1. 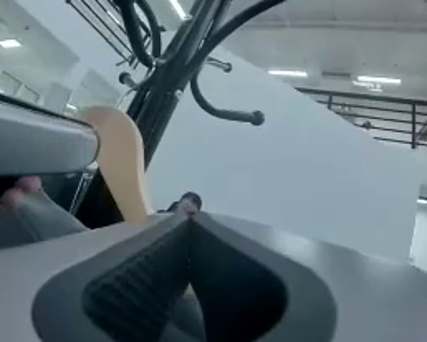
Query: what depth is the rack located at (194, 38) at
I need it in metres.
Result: around 0.3 m
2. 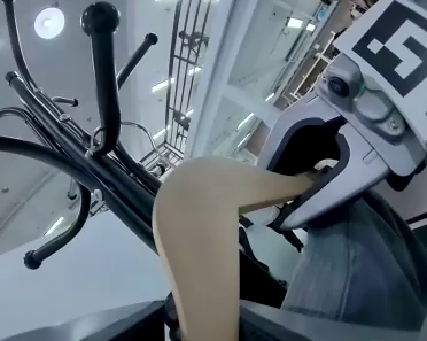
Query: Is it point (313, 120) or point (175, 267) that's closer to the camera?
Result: point (175, 267)
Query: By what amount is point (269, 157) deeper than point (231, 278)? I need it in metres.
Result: around 0.1 m
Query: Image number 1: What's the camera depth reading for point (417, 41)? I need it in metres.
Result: around 4.1 m
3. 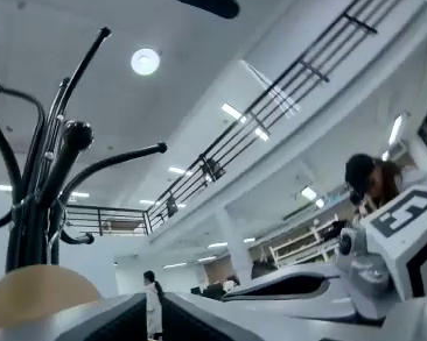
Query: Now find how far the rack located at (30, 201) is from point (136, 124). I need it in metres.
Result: around 5.2 m
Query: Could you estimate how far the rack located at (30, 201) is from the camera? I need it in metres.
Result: around 0.1 m
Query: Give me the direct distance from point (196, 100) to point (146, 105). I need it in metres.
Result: around 1.4 m
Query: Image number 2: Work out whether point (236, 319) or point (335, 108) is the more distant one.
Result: point (335, 108)
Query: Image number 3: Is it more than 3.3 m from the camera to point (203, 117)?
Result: yes
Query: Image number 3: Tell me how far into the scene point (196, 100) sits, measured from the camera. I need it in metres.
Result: around 4.9 m
